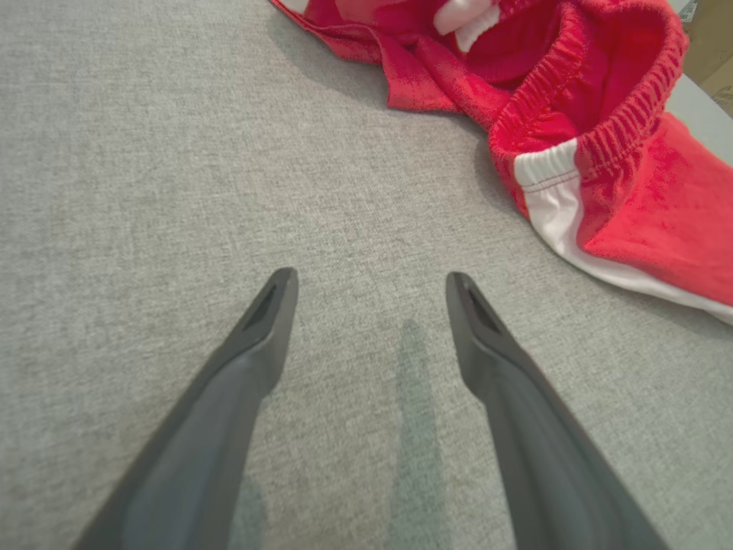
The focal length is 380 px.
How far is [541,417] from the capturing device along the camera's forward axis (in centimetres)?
6.7

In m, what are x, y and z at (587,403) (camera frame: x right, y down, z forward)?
(0.078, 0.046, 0.132)

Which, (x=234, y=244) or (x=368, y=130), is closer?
(x=234, y=244)

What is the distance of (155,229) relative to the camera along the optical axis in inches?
4.14

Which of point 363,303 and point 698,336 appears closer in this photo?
point 363,303

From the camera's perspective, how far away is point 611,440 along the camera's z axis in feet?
0.426

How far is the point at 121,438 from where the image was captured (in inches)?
3.25

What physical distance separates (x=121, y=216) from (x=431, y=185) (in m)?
0.110

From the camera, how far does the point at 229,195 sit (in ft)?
0.387

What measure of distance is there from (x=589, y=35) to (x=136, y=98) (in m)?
0.179

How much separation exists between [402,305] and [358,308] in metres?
0.015

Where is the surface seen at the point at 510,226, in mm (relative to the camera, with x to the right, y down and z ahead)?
(61, -21, 156)

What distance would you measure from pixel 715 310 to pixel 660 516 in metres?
0.095

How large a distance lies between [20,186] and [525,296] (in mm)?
167

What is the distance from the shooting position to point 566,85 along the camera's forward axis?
0.155 m

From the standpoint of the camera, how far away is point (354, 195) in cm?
13.5

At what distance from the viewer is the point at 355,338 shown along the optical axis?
0.368 feet

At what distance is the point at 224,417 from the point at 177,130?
0.101m

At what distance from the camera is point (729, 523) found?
0.136 m

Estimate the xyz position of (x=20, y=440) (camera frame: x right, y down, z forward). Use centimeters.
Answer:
(-7.5, 3.6, 7.6)
